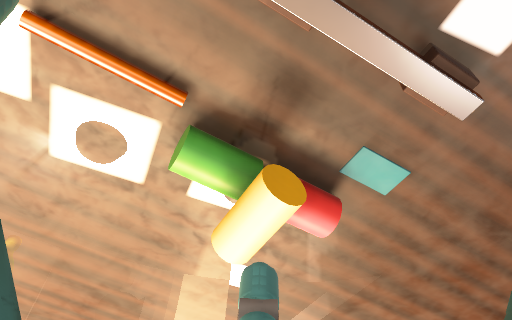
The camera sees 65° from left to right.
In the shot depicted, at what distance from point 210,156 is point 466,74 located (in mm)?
284

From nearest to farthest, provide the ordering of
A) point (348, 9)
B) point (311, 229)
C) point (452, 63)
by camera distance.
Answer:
point (348, 9) → point (452, 63) → point (311, 229)

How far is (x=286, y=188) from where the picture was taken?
0.43m

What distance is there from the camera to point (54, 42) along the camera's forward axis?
1.360 ft

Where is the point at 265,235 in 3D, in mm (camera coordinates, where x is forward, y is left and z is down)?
(449, -11, 84)

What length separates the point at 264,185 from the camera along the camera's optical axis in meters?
0.42

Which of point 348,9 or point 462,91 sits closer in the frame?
point 348,9

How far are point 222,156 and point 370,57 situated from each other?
19.5 centimetres

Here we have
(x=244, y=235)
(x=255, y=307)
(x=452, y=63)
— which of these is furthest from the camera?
(x=244, y=235)

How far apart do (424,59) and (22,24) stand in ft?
1.31

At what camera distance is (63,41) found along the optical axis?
413 millimetres

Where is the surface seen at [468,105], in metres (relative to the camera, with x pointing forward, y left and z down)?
(0.411, -0.218, -0.056)

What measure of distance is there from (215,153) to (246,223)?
0.09 m

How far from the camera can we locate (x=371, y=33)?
369 mm

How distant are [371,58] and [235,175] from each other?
0.650ft

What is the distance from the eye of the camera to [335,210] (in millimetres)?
516

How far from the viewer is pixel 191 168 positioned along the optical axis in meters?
0.46

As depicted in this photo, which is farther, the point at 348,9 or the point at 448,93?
the point at 448,93

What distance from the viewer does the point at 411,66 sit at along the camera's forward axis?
387 millimetres

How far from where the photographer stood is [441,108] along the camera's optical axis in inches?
16.36

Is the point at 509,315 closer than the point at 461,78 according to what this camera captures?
Yes

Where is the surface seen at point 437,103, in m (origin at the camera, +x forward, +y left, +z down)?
(0.411, -0.186, -0.058)

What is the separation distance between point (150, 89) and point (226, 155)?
113 mm
